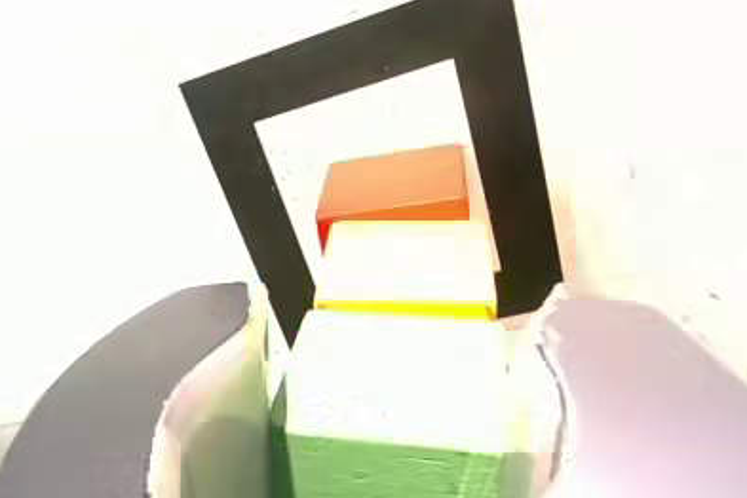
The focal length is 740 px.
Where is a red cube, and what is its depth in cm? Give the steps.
Pixel: (396, 185)
Opposite edges: (318, 208), (465, 180)
Size in pixels = sqrt((465 - 318)^2 + (208 - 180)^2) = 150 px
Actual size: about 4.0 cm
Distance = focal length * actual size / size in pixels = 740 * 4.0 / 150 = 19.7 cm
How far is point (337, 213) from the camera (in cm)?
19.9
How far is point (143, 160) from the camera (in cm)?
24.2
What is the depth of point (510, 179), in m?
0.225
